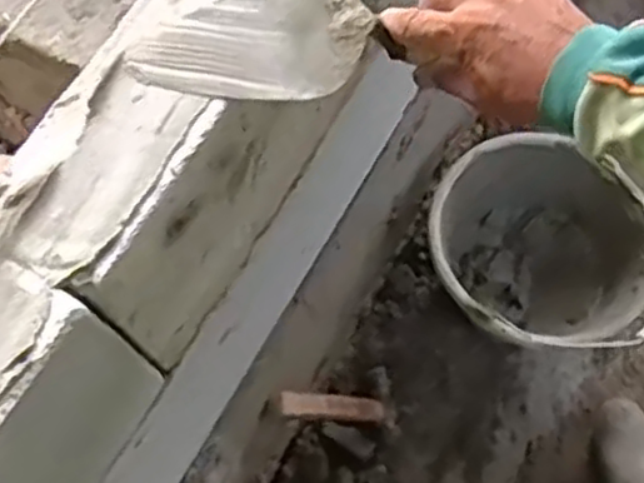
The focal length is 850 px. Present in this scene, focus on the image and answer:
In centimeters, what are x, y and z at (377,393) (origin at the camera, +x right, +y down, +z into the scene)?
(8.0, 22.0, 123.7)

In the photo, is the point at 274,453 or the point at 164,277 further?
the point at 274,453

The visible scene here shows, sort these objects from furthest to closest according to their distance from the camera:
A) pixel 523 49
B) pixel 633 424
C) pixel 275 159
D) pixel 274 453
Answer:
pixel 633 424, pixel 274 453, pixel 275 159, pixel 523 49

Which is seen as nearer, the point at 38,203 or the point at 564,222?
the point at 38,203

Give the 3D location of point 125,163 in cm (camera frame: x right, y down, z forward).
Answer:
(-12.3, -4.9, 54.0)

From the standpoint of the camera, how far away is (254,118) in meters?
0.59

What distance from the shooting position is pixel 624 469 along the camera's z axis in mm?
1227

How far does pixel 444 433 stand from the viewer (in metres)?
1.21

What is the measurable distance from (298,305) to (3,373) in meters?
0.49

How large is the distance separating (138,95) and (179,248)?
108 mm

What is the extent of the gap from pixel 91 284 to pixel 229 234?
162 millimetres

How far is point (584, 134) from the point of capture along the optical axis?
48.5 centimetres

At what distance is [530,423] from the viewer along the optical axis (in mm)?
1220

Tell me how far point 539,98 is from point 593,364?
0.91 m

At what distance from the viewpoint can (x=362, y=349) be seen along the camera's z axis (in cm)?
124.3

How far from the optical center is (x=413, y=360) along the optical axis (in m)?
1.25

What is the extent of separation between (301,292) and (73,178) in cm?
44.5

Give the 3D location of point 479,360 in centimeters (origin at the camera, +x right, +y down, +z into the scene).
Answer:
(22.9, 17.4, 123.6)

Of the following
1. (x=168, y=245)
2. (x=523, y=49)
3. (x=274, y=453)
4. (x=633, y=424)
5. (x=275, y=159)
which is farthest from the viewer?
(x=633, y=424)

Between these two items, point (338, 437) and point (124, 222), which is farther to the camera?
point (338, 437)

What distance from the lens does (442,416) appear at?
1.22 m

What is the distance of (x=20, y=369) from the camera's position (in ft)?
1.62

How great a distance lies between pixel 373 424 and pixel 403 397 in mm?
66
